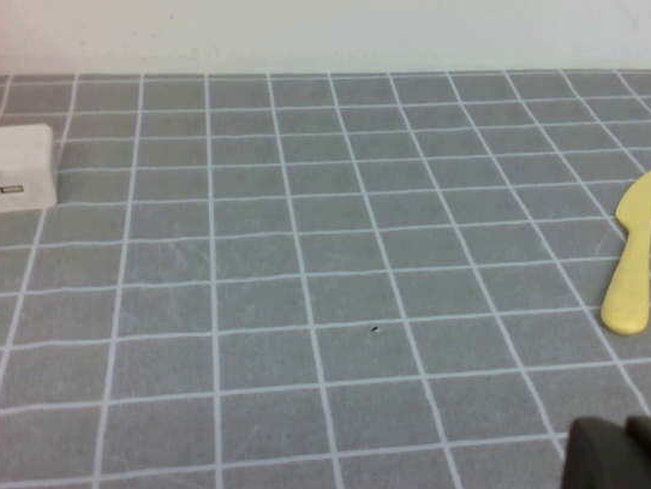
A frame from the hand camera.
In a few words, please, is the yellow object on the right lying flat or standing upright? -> Lying flat
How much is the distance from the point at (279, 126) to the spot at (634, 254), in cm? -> Best guess: 29.1 cm.
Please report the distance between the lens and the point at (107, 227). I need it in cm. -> 48.8 cm.
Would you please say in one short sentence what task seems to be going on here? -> No particular task is clear yet, as nothing in view is visibly being handled.
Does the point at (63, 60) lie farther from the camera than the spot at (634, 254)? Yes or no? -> yes
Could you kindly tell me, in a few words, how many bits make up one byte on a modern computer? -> Eight bits
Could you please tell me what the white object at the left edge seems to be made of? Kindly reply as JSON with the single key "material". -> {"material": "plastic"}
